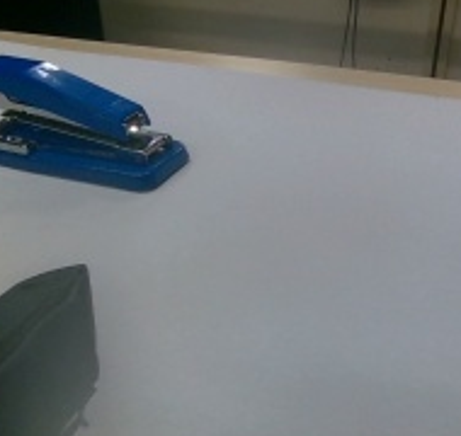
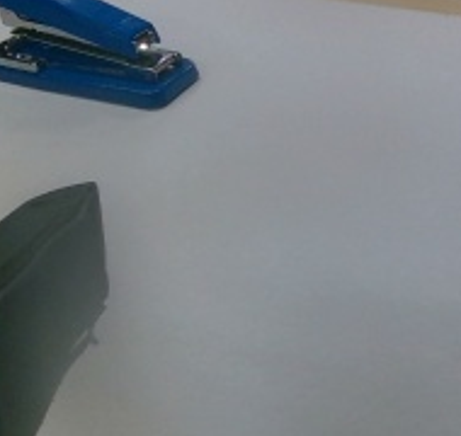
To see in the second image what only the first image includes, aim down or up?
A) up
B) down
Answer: A) up
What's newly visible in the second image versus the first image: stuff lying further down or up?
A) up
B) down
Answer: B) down
